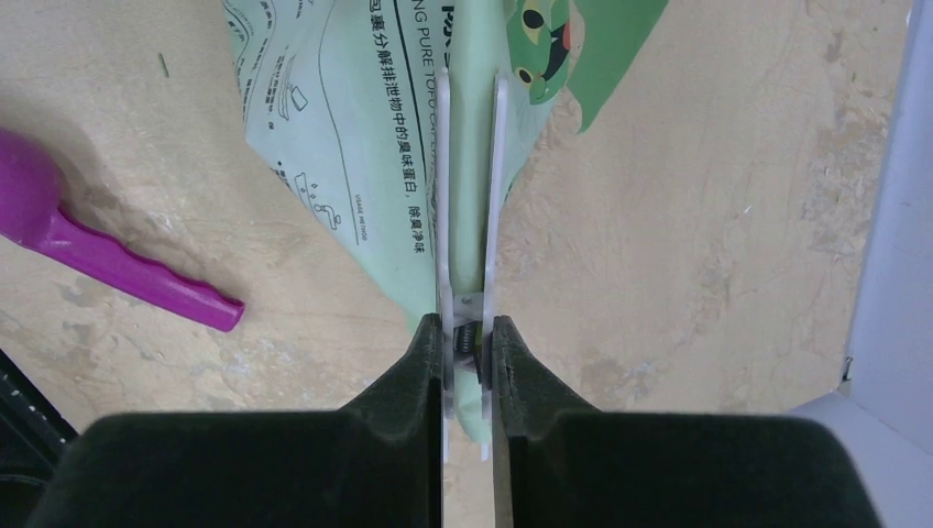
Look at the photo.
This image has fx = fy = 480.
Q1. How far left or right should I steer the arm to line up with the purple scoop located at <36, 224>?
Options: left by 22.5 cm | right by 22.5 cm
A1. left by 22.5 cm

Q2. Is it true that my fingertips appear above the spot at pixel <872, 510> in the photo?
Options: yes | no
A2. yes

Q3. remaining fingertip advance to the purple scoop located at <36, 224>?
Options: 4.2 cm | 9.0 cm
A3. 9.0 cm

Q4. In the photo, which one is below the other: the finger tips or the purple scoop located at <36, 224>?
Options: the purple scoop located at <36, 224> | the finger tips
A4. the finger tips

